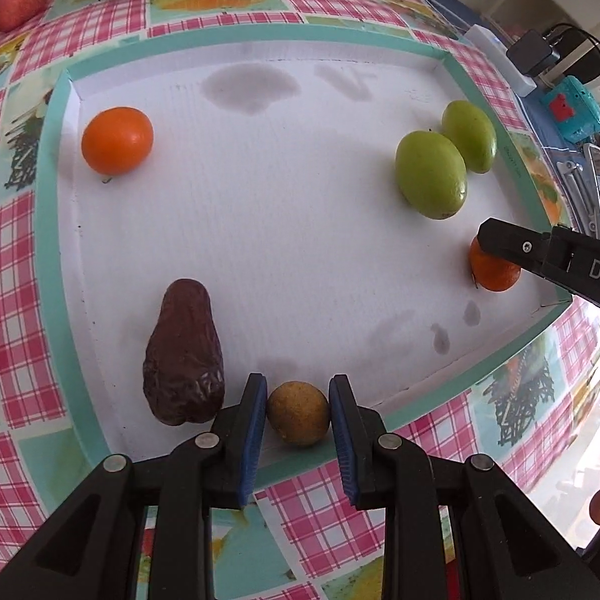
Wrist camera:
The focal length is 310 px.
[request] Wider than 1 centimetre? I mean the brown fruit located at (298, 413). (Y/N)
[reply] Y.
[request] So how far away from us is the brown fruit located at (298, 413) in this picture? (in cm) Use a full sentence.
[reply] The distance between the lens and the brown fruit located at (298, 413) is 10.8 centimetres.
